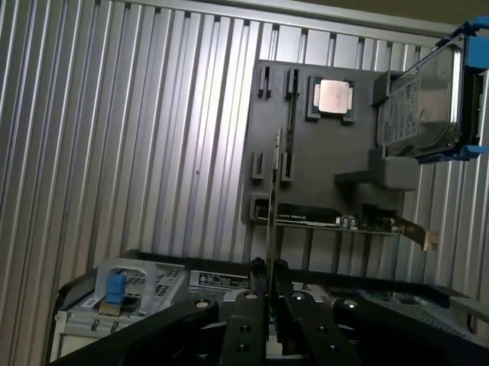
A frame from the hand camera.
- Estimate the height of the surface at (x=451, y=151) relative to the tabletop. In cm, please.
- ~15.0 centimeters.
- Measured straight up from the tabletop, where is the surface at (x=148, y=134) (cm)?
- ~0.0 centimeters.
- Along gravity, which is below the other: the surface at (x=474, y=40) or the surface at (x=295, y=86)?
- The surface at (x=295, y=86).
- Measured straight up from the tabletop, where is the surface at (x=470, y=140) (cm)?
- ~15.8 centimeters.
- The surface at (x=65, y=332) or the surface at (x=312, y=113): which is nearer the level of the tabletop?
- The surface at (x=312, y=113).
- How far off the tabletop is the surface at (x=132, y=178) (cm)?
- ~0.0 centimeters.
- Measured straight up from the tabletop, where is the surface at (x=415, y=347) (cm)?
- ~30.9 centimeters.
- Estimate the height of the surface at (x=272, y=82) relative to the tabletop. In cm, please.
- ~2.1 centimeters.
